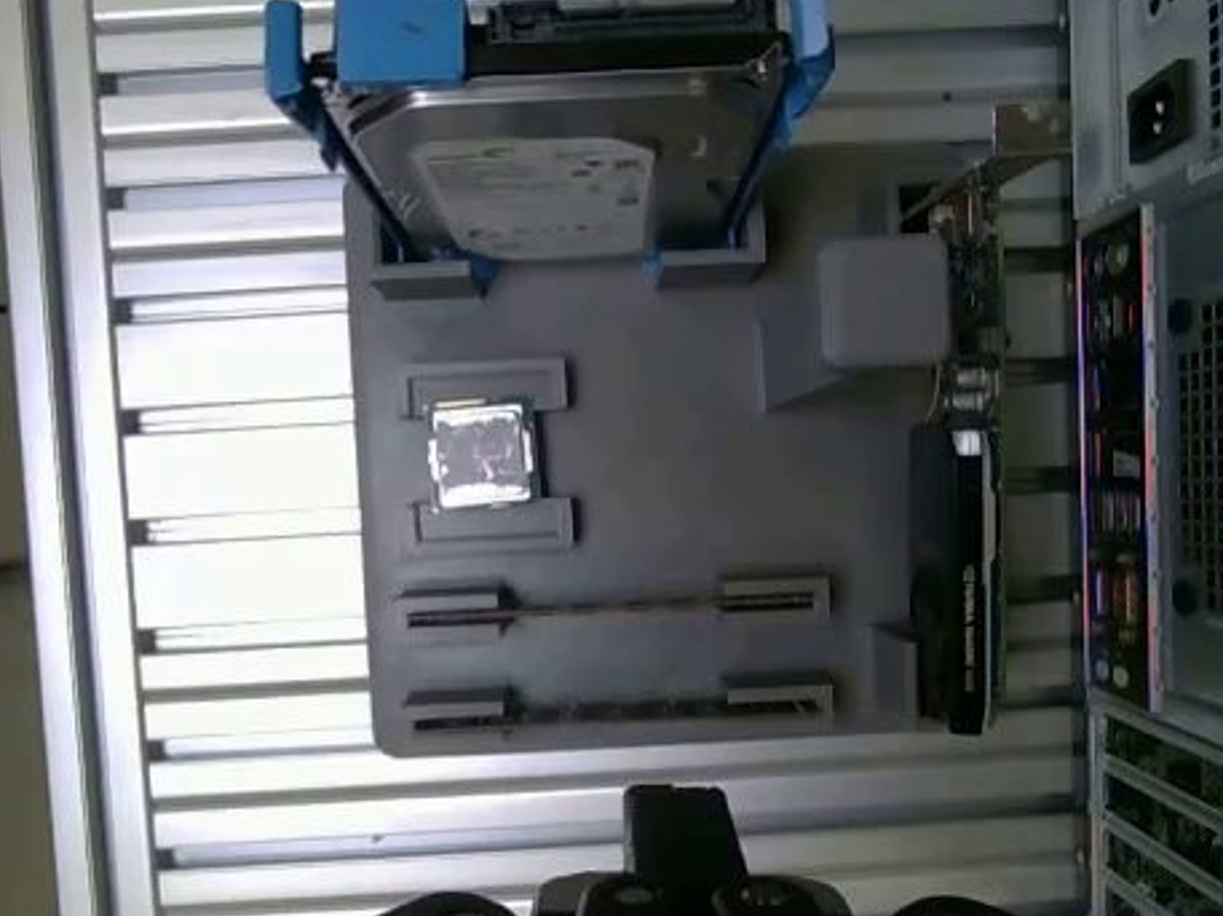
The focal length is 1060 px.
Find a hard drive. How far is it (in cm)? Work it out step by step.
Location: (549, 129)
Edges: (309, 130), (796, 119)
Apparent size = sqrt((796 - 309)^2 + (130 - 119)^2) = 487 px
Physical size ≈ 11.2 cm
Distance = focal length * physical size / apparent size = 1060 * 11.2 / 487 = 24.4 cm
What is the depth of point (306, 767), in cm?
38.1
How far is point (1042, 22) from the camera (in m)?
0.371
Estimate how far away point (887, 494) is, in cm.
37.0
